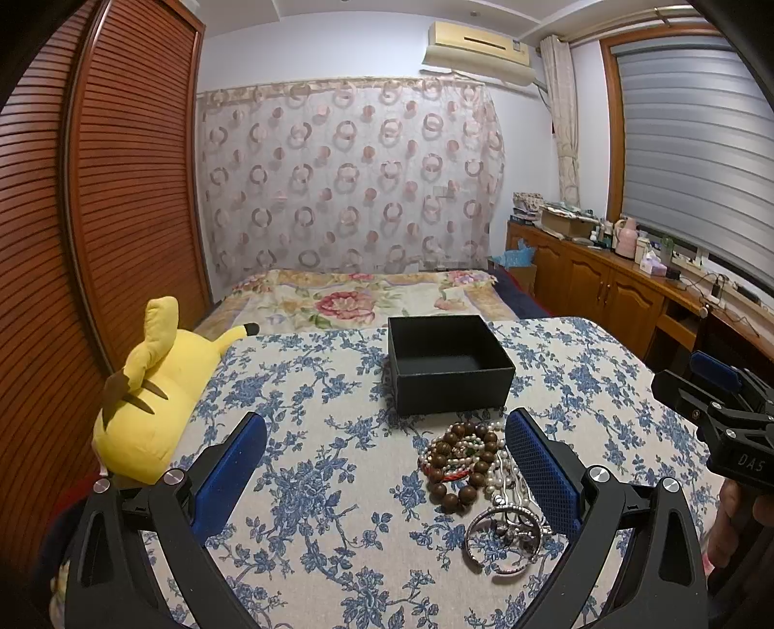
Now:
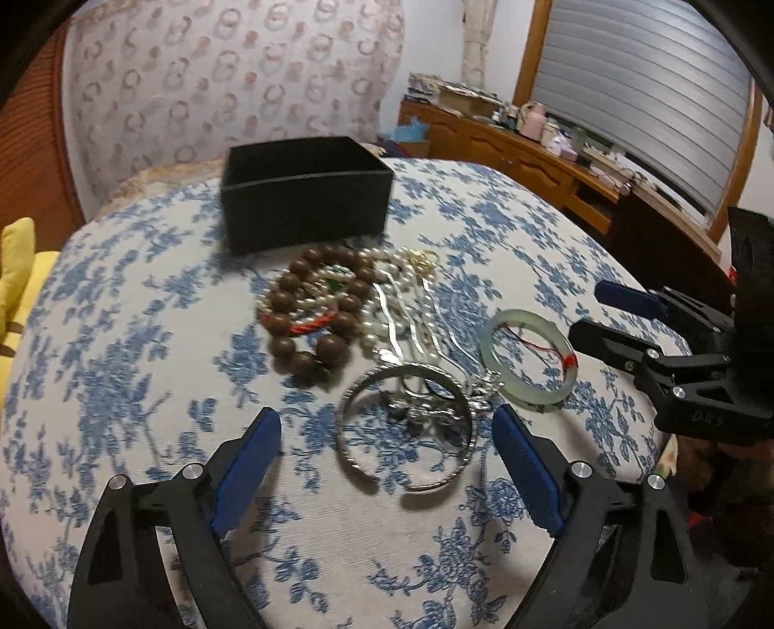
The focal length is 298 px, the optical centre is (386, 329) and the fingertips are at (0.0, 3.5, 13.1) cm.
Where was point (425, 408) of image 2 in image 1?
[516, 530]
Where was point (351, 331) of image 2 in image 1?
[480, 484]
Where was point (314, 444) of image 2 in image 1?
[450, 545]
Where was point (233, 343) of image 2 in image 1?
[403, 481]
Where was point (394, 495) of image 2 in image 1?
[489, 575]
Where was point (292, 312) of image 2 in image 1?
[444, 467]
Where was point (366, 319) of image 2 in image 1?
[489, 476]
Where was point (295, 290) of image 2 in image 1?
[447, 454]
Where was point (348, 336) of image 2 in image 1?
[478, 486]
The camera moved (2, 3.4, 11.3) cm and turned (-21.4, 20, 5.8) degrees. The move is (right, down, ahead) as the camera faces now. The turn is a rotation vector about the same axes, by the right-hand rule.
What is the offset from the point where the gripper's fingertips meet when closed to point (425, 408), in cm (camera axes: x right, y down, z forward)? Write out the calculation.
Same point in image 1: (516, 530)
Lens distortion: too large to triangulate
Depth by eye ≈ 13.8 cm
Right of the camera = (x - centre x) · depth / focal length = (425 - 386) · 13.8 / 298 = 1.8 cm
Down from the camera = (y - centre y) · depth / focal length = (408 - 329) · 13.8 / 298 = 3.7 cm
Offset = (right, down, depth) - fingertips = (1.8, 3.7, 13.8) - (0.0, 3.5, 13.1) = (1.8, 0.2, 0.7) cm
Between the fingers? maybe
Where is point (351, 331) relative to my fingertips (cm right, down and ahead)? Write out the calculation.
Same point in image 1: (480, 484)
Lens distortion: too large to triangulate
Depth by eye ≈ 15.1 cm
Right of the camera = (x - centre x) · depth / focal length = (351 - 386) · 15.1 / 298 = -1.8 cm
Down from the camera = (y - centre y) · depth / focal length = (331 - 329) · 15.1 / 298 = 0.1 cm
Offset = (right, down, depth) - fingertips = (-1.8, 0.1, 15.1) - (0.0, 3.5, 13.1) = (-1.8, -3.4, 2.0) cm
Between the fingers? no
